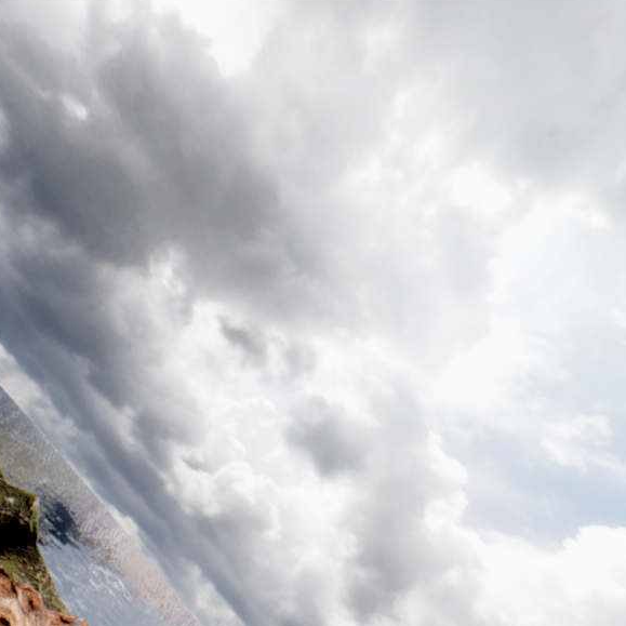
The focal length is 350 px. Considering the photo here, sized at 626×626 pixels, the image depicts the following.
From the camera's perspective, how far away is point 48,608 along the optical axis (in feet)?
100

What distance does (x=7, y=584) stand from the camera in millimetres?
22999

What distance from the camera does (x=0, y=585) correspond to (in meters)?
22.5

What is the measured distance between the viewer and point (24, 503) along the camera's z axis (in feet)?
119

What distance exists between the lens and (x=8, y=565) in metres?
31.0

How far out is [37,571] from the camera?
32932mm

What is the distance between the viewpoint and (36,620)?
23.8 metres

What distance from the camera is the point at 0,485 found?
3751 cm

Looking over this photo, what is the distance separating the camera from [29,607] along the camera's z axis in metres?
23.9
